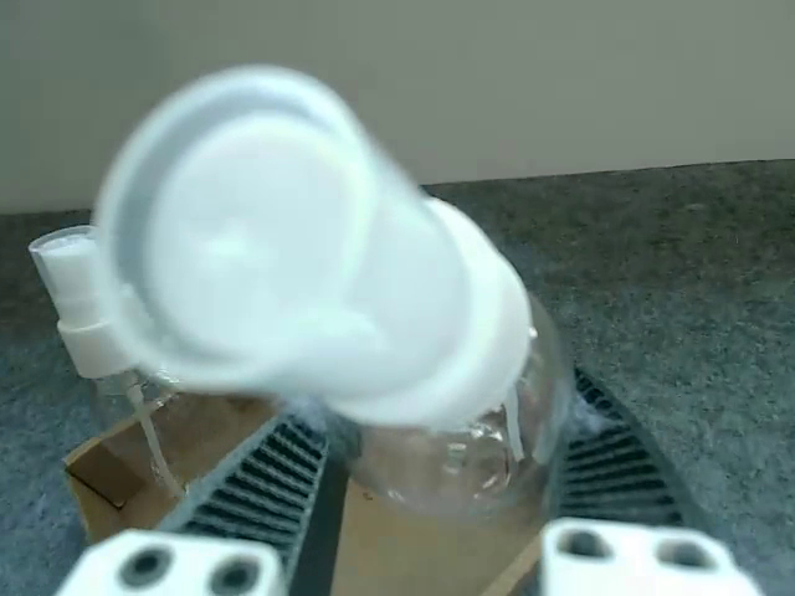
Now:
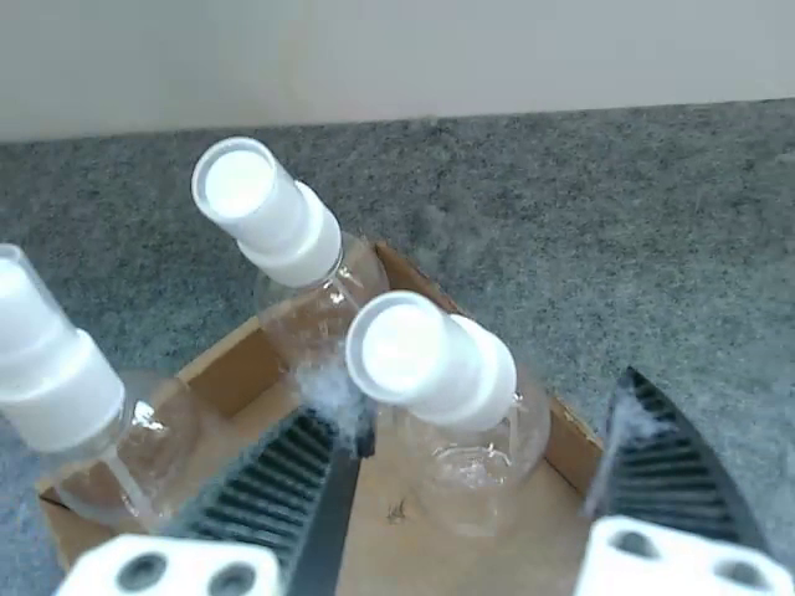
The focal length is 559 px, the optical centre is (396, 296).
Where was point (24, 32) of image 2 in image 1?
[70, 123]
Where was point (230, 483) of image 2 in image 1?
on the gripper
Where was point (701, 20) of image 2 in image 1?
[612, 105]
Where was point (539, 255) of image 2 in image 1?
hidden
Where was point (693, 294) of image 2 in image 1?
[621, 314]
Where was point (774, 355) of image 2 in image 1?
[689, 358]
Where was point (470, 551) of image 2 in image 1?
[437, 525]
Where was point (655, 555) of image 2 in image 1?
on the gripper
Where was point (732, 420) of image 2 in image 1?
[656, 410]
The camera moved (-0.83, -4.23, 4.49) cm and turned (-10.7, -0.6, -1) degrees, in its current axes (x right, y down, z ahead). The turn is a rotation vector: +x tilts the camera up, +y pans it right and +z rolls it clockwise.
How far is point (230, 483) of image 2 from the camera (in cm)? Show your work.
In image 1: it moves with the camera, so can't triangulate
Estimated depth ~ 9.4 cm
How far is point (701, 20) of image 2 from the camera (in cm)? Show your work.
In image 1: (612, 105)
Lens distortion: small
With the camera's turn undone = (612, 105) rotated by (10.7, 0.6, 1) degrees = (643, -18)
Disparity in x = 643 - 701 = -58 px
Pixels from centre = 643 - 396 = 247 px
Depth = (focal length * move right - pixels from centre * move ahead) / disparity = (559 * (-0.83) - 247 * 4.49) / (-58) = (-463.97 - 1109.03) / (-58) = -1573 / (-58) = 27.1 cm
